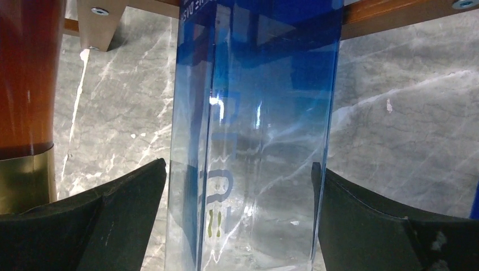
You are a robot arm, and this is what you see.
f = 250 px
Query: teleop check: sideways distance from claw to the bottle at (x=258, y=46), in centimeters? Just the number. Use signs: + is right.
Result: +1.2
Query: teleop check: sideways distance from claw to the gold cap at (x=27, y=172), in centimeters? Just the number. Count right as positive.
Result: -6.7
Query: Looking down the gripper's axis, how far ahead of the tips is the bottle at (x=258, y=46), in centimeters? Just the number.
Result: 0.9
